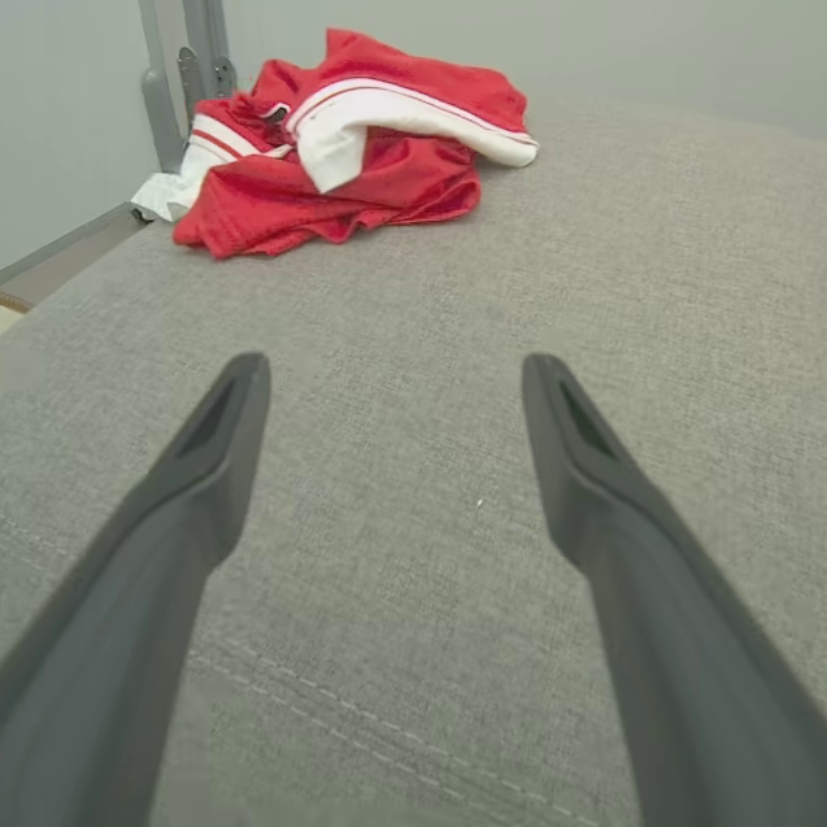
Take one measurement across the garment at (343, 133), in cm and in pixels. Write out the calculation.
Real span ≈ 21.7 cm
Endpoints: (182, 168), (523, 96)
Span in the image = √((523 - 182)² + (168 - 96)²) = 349 px
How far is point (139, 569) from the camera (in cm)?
6.7
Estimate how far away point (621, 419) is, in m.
0.23
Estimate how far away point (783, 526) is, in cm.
19.4
